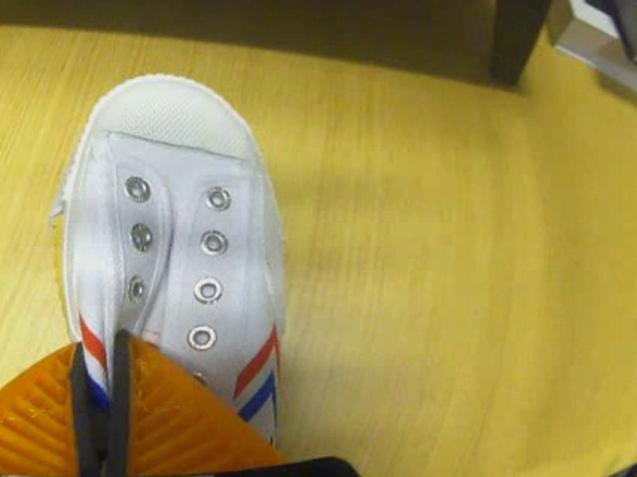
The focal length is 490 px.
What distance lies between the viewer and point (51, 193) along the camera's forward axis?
0.184 metres

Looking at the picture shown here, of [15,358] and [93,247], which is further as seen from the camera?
[15,358]

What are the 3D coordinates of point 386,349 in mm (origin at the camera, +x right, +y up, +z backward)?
(34, -56, -210)

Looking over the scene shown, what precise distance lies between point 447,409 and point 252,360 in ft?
0.397

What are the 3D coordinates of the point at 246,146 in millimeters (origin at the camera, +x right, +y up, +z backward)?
(-25, 36, -162)

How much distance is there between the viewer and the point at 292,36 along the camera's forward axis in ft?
0.793

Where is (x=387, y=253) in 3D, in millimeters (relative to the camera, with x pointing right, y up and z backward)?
(33, -9, -221)

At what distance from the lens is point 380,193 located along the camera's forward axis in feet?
0.749

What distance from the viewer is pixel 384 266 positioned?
8.63 inches

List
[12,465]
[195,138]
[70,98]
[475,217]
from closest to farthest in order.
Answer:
[12,465]
[195,138]
[70,98]
[475,217]

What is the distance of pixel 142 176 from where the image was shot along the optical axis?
0.464 ft

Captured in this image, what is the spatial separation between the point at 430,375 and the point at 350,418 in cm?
4.3

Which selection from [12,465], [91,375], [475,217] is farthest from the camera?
[475,217]

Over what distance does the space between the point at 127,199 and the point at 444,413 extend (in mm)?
185

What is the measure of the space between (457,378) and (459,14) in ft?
0.808

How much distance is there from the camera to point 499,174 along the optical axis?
25.5 cm

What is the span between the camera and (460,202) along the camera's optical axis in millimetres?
241

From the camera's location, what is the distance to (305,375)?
7.76 inches

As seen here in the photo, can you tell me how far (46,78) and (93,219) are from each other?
0.420 feet

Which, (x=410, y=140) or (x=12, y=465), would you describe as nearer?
(x=12, y=465)

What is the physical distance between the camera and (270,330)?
0.154m

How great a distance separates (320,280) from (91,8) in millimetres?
208
